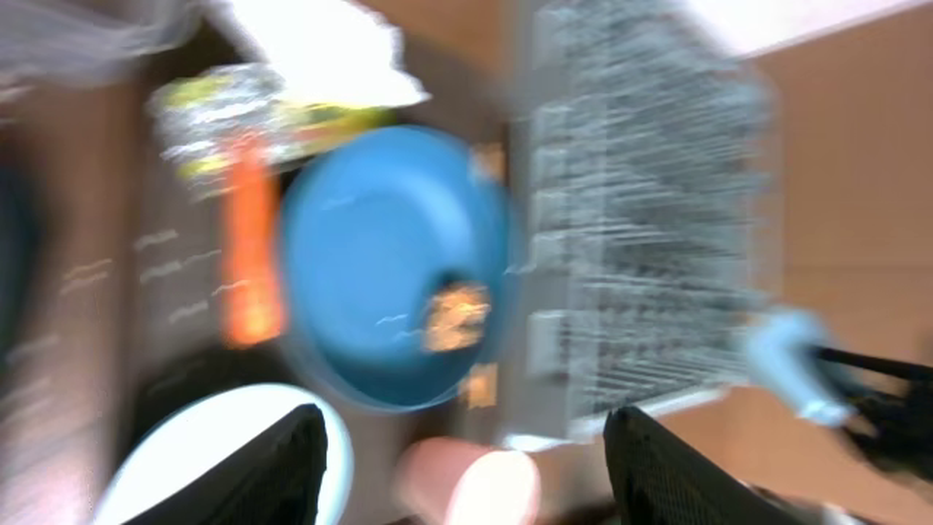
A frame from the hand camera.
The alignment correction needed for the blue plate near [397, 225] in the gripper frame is 5.9 centimetres left and 7.0 centimetres down.
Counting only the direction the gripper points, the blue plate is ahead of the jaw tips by 28.8 centimetres.
